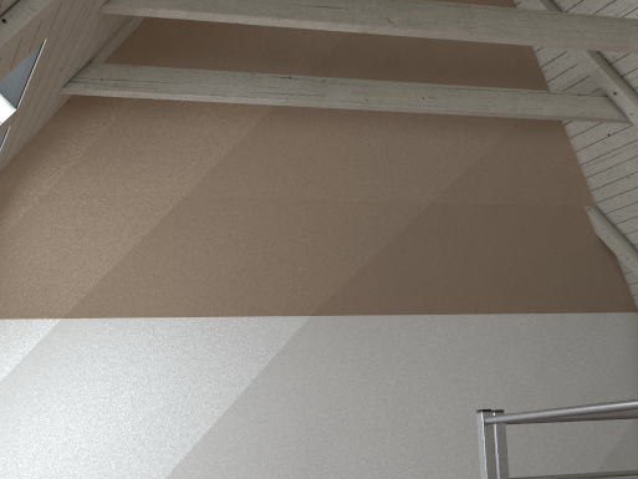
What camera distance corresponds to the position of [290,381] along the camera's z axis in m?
4.33

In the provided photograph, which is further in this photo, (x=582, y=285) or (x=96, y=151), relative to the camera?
(x=582, y=285)

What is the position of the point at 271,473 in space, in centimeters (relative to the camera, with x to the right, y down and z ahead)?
(-18, 91, 421)

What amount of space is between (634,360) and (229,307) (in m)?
1.91

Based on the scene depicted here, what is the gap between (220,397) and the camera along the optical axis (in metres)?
4.20

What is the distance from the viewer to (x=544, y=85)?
4361mm

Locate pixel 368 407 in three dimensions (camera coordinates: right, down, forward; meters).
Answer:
(0.20, 0.68, 4.44)

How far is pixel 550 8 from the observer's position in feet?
13.2

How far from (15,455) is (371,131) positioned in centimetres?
177

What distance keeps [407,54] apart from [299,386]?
4.31 ft

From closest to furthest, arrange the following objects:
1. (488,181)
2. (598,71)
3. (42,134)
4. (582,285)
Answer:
(42,134)
(598,71)
(488,181)
(582,285)

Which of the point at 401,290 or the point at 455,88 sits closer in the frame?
the point at 455,88

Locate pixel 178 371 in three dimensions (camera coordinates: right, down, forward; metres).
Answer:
(-0.54, 0.50, 4.15)

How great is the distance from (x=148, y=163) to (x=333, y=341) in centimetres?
109

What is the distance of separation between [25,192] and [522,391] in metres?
2.27

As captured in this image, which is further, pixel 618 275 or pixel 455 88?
pixel 618 275

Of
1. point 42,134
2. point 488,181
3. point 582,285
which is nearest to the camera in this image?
point 42,134

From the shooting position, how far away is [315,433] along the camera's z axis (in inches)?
170

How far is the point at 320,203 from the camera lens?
4217 mm

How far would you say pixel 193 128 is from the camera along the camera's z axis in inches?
154

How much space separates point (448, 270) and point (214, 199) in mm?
1084

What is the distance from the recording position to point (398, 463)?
14.5 ft

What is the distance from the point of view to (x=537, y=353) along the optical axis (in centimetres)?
481
